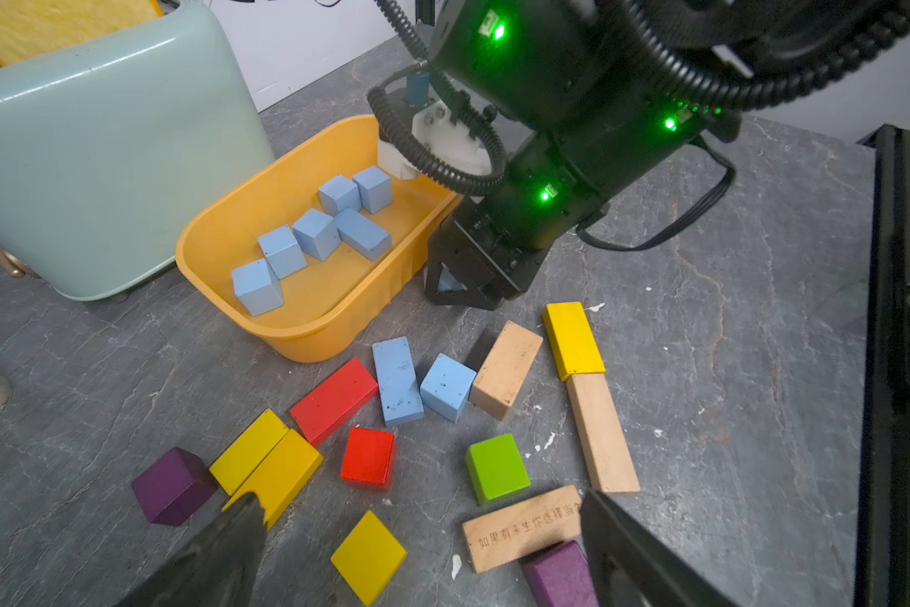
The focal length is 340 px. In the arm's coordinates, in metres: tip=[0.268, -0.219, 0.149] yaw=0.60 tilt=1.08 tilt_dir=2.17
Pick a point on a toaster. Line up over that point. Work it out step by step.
Toaster: at (95, 158)
Where the gripper would land: (425, 534)
Offset right in the picture ≈ -0.234 m
Offset up in the picture ≈ 0.211 m
Picture right, in the arm's axes = (cos(yaw), sin(yaw)) = (cos(0.60), sin(0.60)) = (0.825, 0.565)
Picture up, in the arm's axes = (-sin(yaw), cos(yaw)) = (-0.565, 0.825)
Move = offset right × picture right + offset up × picture up = -0.234 × (0.825, 0.565) + 0.211 × (-0.565, 0.825) = (-0.312, 0.042) m
Target = tip + move = (0.268, -0.219) + (-0.312, 0.042) = (-0.044, -0.177) m
Distance to move = √((-0.312)² + 0.042²) = 0.315 m
Lined up to begin with (within 0.02 m)? 0.315 ≥ 0.02, so no
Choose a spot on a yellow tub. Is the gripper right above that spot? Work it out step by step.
Yellow tub: at (305, 338)
Where the gripper would land: (425, 534)
Offset right in the picture ≈ -0.079 m
Offset up in the picture ≈ 0.104 m
Picture right, in the arm's axes = (cos(yaw), sin(yaw)) = (cos(0.60), sin(0.60)) = (0.825, 0.565)
Picture up, in the arm's axes = (-sin(yaw), cos(yaw)) = (-0.565, 0.825)
Move = offset right × picture right + offset up × picture up = -0.079 × (0.825, 0.565) + 0.104 × (-0.565, 0.825) = (-0.124, 0.041) m
Target = tip + move = (0.268, -0.219) + (-0.124, 0.041) = (0.144, -0.178) m
Distance to move = √((-0.124)² + 0.041²) = 0.131 m
Lined up (within 0.02 m)? 0.131 ≥ 0.02, so no
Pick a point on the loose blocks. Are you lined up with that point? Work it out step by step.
Loose blocks: at (366, 456)
Where the gripper would land: (425, 534)
Offset right in the picture ≈ -0.035 m
Offset up in the picture ≈ 0.037 m
Picture right, in the arm's axes = (cos(yaw), sin(yaw)) = (cos(0.60), sin(0.60)) = (0.825, 0.565)
Picture up, in the arm's axes = (-sin(yaw), cos(yaw)) = (-0.565, 0.825)
Move = offset right × picture right + offset up × picture up = -0.035 × (0.825, 0.565) + 0.037 × (-0.565, 0.825) = (-0.050, 0.011) m
Target = tip + move = (0.268, -0.219) + (-0.050, 0.011) = (0.218, -0.208) m
Distance to move = √((-0.050)² + 0.011²) = 0.051 m
Lined up (within 0.02 m)? 0.051 ≥ 0.02, so no
